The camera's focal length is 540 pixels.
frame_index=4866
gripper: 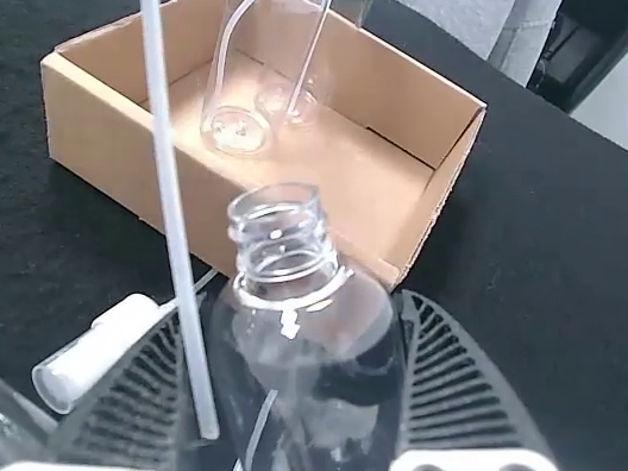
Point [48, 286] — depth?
The camera is 19.9 cm from point [48, 286].

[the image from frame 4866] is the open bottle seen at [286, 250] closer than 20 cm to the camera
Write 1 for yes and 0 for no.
1

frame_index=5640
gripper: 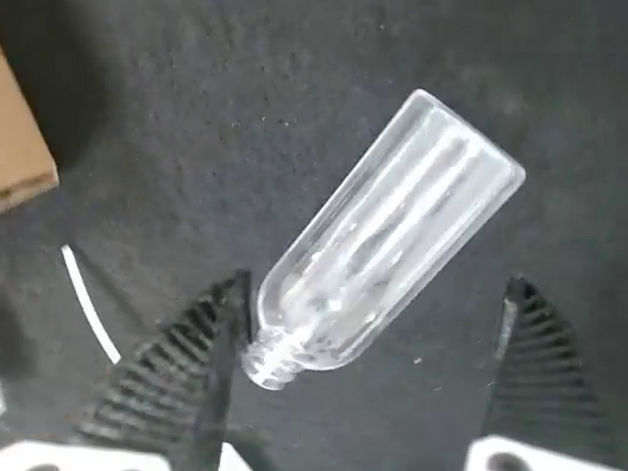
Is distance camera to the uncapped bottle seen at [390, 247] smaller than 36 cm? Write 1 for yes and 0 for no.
1

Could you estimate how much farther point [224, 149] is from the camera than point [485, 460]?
11.5 cm, approximately.

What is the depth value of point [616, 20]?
I'd estimate 16.9 cm.

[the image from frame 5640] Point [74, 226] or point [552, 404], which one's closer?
That would be point [552, 404].

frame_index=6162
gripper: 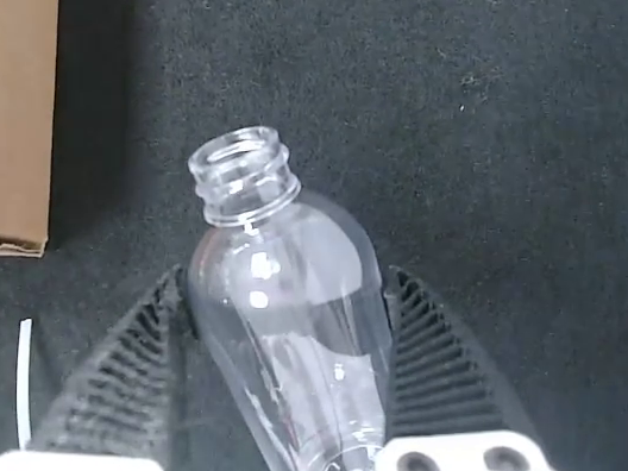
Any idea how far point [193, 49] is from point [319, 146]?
roughly 5.8 cm

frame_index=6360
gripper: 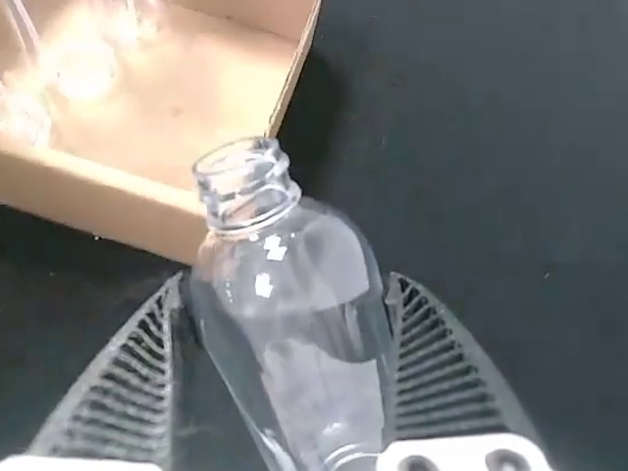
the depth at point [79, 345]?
It's 21.0 cm away.

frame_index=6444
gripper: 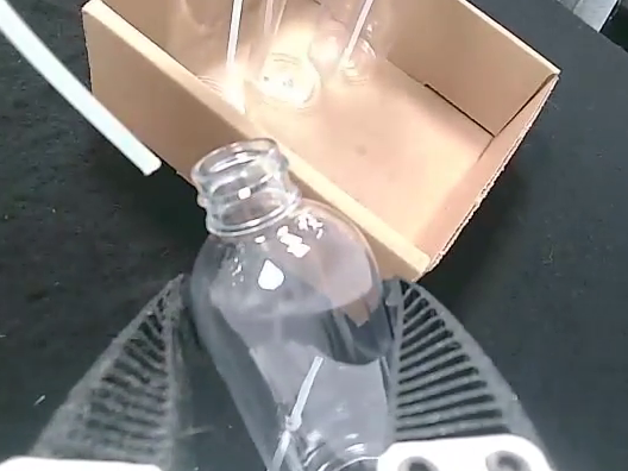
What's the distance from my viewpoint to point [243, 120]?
It's about 18.7 cm away.

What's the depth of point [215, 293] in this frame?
Close to 11.6 cm.

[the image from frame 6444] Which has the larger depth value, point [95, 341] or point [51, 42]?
Point [51, 42] is the farther one.

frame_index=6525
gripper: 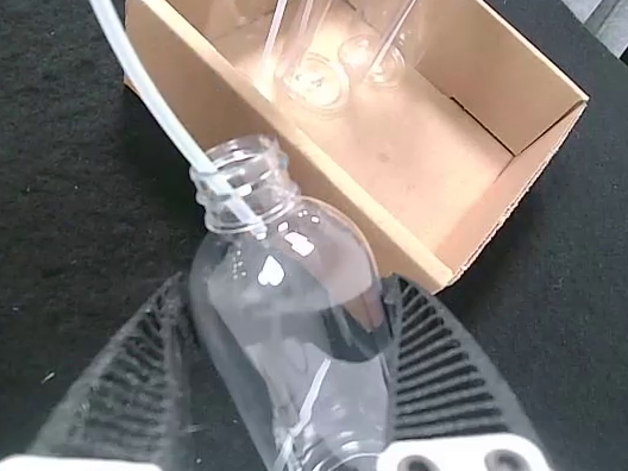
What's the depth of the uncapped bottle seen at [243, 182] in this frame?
Depth: 12.2 cm.

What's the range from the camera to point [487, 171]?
Somewhere near 28.1 cm.

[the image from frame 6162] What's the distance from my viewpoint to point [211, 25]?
Estimated at 19.2 cm.

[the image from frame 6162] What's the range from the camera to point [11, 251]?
That's 18.0 cm.

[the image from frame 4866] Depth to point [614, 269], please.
It's roughly 31.6 cm from the lens.

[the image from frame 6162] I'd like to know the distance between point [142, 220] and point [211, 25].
Estimated: 7.4 cm.

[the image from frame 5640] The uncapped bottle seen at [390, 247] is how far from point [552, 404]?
Best guess: 11.2 cm.

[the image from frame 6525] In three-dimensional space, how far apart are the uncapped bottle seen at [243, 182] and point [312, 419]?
About 5.7 cm apart.

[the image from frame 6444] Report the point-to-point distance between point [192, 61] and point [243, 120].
My estimate is 8.1 cm.

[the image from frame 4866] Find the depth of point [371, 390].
Approximately 10.6 cm.

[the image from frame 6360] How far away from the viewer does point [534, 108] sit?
I'd say 29.9 cm.

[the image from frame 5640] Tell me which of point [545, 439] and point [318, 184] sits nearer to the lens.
Point [545, 439], by the look of it.

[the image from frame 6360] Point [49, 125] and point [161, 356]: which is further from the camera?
That would be point [49, 125].

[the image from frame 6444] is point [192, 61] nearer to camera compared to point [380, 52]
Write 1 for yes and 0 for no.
1

